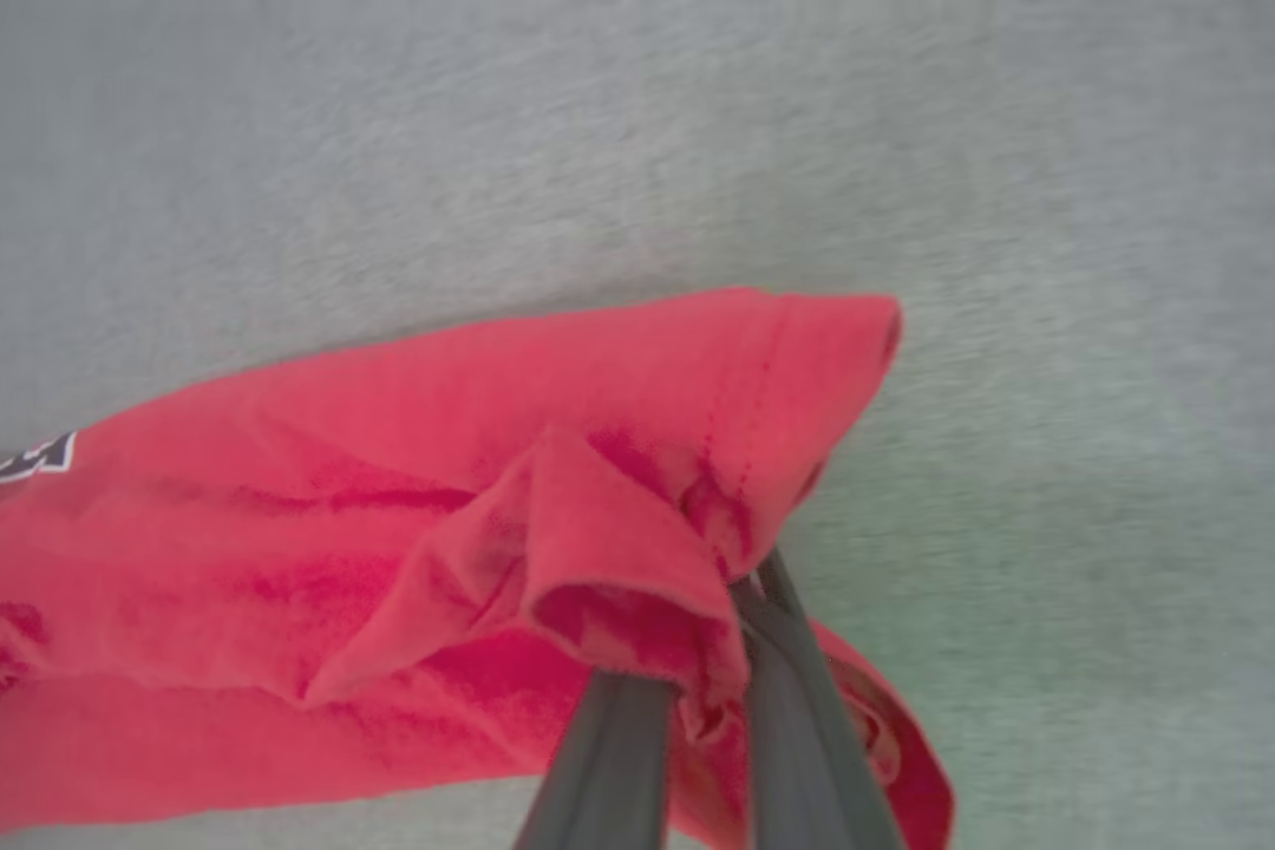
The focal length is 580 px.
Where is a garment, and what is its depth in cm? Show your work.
Pixel: (296, 582)
Edges: (420, 336), (420, 785)
Size in pixels = 785 - 336 = 449 px
Physical size ≈ 11.8 cm
Distance = focal length · physical size / size in pixels = 580 · 11.8 / 449 = 15.2 cm
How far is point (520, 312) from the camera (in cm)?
16.1
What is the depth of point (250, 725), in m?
0.16
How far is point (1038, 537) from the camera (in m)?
0.13
